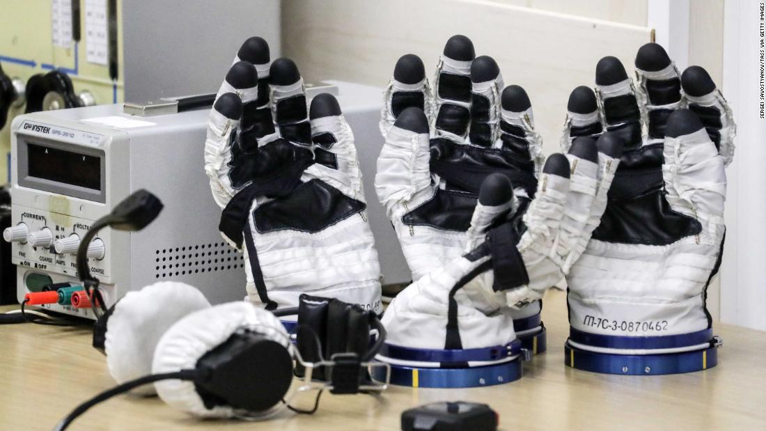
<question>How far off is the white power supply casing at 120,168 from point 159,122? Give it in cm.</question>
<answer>6 cm.</answer>
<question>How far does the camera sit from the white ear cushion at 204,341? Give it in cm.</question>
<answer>138 cm.</answer>
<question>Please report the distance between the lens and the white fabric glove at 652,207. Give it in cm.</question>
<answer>156 cm.</answer>
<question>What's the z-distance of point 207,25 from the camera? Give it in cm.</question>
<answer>191 cm.</answer>
